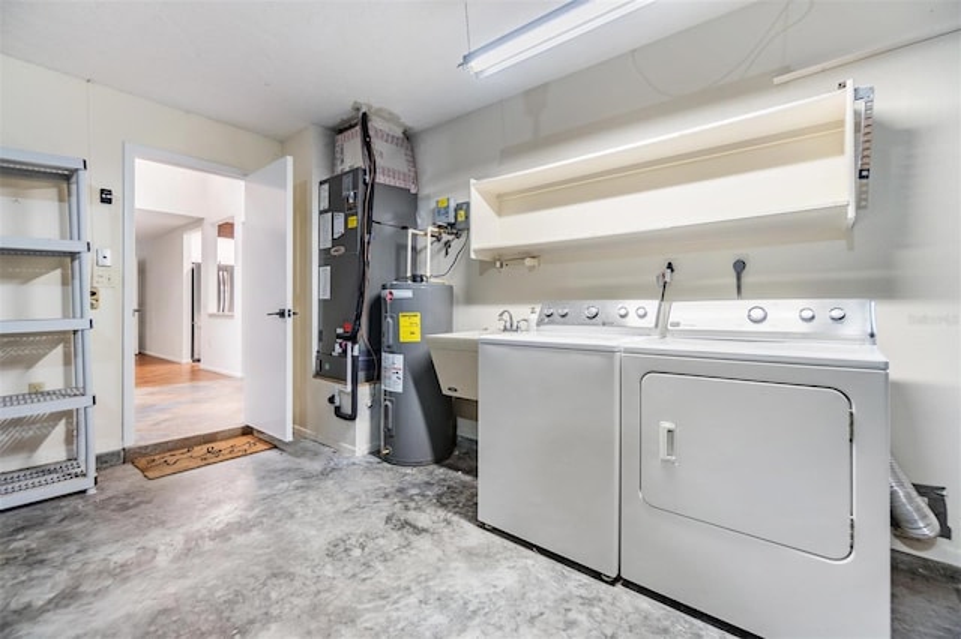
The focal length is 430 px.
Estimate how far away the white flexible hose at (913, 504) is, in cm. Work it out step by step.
Endpoints: (890, 459), (937, 537)
Physical size ≈ 32.2 cm
Size in the image = √((937 − 890)² + (537 − 459)²) = 91 px
Depth = focal length × physical size / size in the image = 430 × 32.2 / 91 = 152.2 cm
